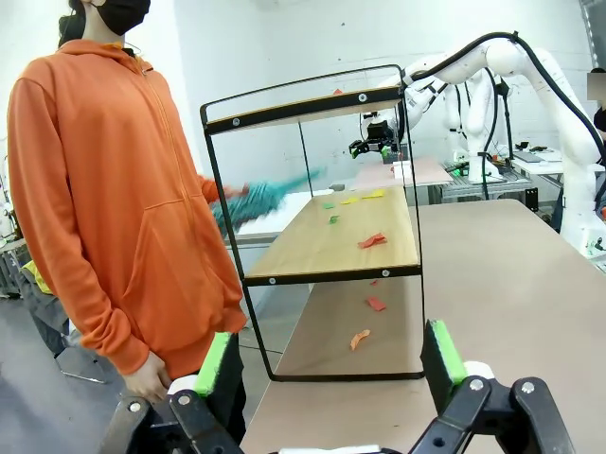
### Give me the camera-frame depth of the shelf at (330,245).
~440 mm

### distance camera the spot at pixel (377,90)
~290 mm

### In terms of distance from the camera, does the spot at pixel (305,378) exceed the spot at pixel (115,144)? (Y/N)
N

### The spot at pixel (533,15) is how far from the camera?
~2534 mm

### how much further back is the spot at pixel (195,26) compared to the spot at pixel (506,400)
~1832 mm

